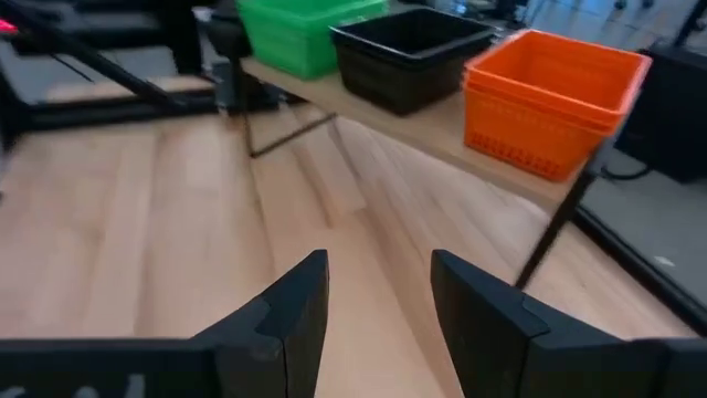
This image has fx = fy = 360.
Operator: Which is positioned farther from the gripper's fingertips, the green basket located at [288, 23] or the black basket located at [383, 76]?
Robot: green basket
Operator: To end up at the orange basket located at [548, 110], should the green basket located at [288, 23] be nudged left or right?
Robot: right
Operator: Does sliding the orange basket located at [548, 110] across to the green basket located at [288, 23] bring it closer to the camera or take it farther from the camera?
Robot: farther
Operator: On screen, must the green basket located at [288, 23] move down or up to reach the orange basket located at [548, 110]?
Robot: down
